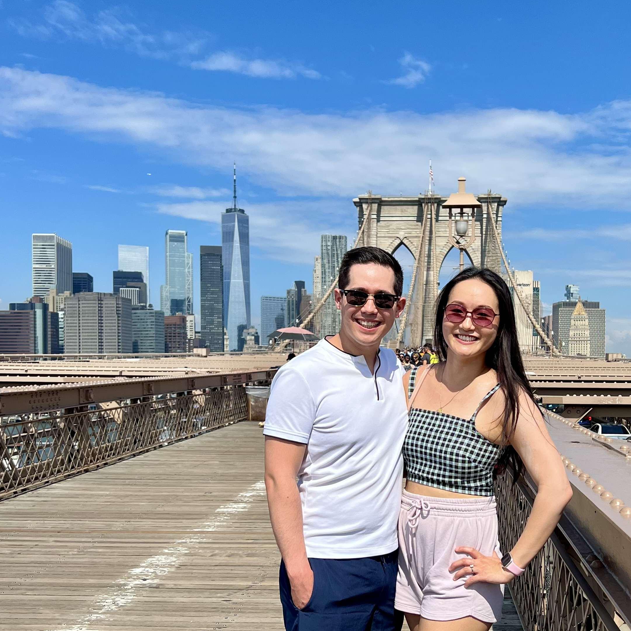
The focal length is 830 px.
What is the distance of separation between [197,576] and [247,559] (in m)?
0.43

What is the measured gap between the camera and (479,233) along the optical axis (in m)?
61.8

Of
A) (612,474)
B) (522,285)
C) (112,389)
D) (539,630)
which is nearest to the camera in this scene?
(612,474)

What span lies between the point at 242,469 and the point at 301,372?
7.14m

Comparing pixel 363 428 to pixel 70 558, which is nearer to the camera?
pixel 363 428

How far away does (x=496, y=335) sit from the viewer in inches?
76.6

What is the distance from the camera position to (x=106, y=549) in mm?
5398

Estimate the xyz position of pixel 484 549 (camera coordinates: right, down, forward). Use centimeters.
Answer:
(38, 53, 183)

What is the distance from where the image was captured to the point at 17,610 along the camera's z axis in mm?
4124

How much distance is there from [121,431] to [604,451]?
7954 mm

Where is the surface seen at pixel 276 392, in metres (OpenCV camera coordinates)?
(-0.09, 0.18, 1.90)

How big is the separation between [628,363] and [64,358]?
15.7m

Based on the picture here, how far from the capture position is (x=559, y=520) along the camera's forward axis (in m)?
2.40

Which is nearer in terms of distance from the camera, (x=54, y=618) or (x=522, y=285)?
(x=54, y=618)

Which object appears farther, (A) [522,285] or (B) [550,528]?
(A) [522,285]

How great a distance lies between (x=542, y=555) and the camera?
358 centimetres

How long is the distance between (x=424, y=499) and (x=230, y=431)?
1127cm

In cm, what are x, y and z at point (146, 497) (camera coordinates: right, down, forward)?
(-145, 158, 727)

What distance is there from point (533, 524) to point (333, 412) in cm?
52

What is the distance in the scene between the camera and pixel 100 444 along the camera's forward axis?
9493mm

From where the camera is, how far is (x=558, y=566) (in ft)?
9.20

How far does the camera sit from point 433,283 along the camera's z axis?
60.8 meters

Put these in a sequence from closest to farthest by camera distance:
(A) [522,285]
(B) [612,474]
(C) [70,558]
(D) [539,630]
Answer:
(B) [612,474], (D) [539,630], (C) [70,558], (A) [522,285]
